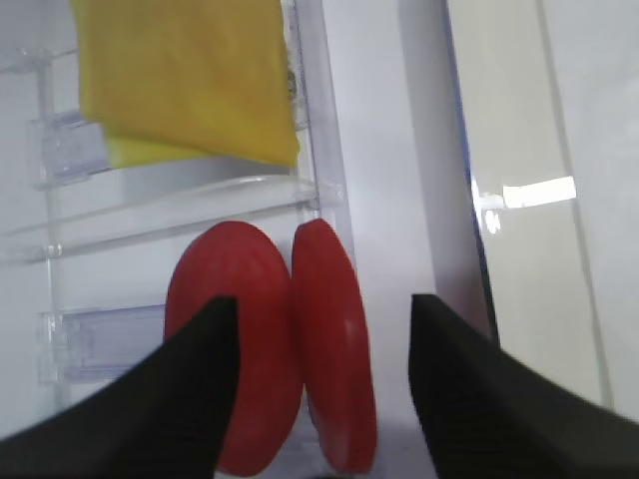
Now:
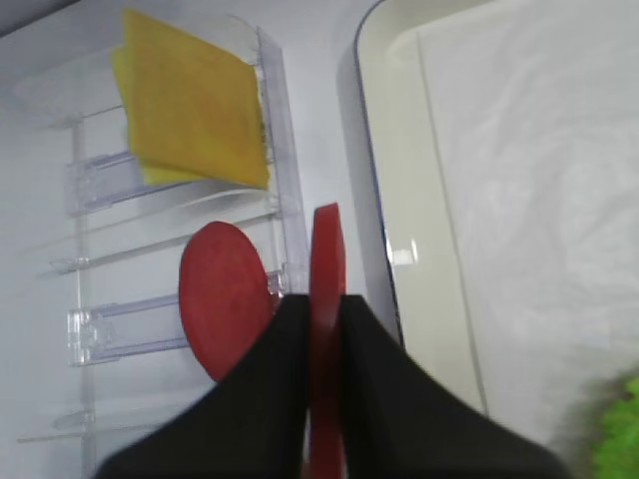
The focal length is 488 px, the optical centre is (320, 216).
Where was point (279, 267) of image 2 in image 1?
hidden
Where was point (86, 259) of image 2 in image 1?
[58, 248]
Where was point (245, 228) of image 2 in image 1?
[266, 219]
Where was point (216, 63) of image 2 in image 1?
out of view
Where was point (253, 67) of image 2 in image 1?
out of view
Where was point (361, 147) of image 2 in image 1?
[437, 109]
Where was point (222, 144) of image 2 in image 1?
[233, 102]
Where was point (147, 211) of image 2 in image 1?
[133, 187]
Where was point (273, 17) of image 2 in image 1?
out of view
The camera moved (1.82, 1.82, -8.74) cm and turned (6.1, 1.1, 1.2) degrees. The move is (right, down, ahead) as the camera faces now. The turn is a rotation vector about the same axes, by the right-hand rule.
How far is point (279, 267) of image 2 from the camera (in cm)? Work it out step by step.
Match in image 1: hidden, so can't triangulate
Estimated depth ~ 29.9 cm
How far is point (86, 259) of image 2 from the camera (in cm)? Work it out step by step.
Match in image 1: (58, 248)
Lens distortion: small
Corrected for the turn = (58, 248) rotated by (-6.1, -1.1, -1.2) degrees = (43, 307)
Parallax in y = 307 - 259 = 48 px
Pixels from centre = 307 - 216 = 91 px
Depth = (focal length * move down - pixels from centre * move ahead) / parallax = (488 * 1.82 - 91 * (-8.74)) / 48 = (888.16 - (-795.34)) / 48 = 1683.5 / 48 = 35.1 cm
